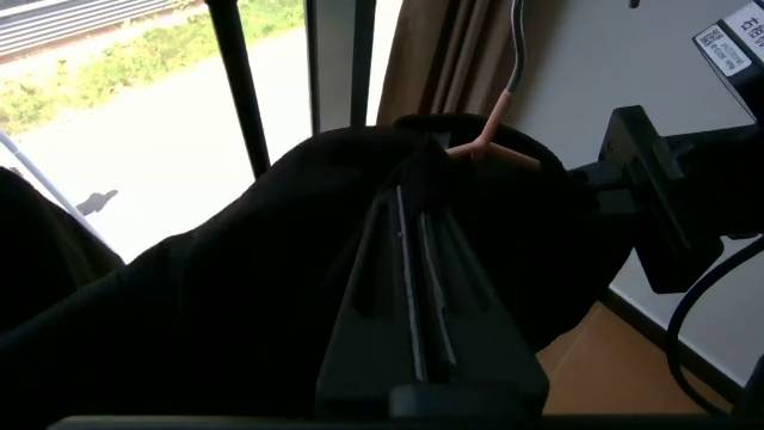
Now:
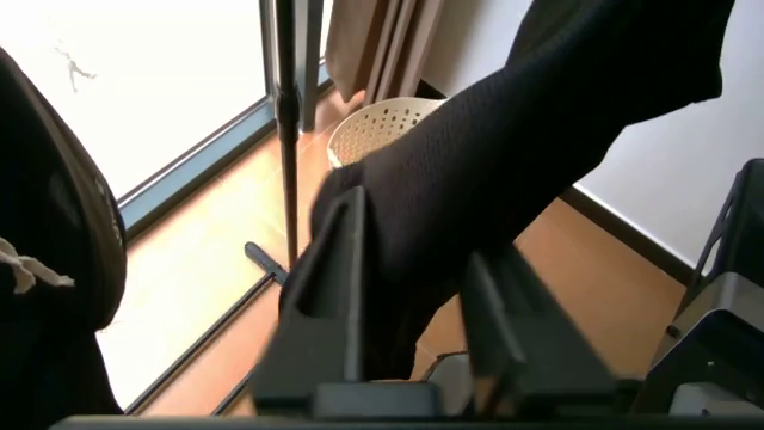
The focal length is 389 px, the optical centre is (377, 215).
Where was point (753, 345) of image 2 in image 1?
out of view
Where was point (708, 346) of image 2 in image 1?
out of view
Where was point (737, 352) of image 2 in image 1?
out of view
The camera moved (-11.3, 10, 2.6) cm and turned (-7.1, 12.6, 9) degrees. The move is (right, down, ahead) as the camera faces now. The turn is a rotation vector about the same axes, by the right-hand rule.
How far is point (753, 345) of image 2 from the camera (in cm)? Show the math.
Match in image 1: out of view, so can't triangulate
Estimated depth ≈ 36.5 cm
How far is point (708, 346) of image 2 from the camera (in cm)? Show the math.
Match in image 1: out of view, so can't triangulate
Estimated depth ≈ 37.5 cm
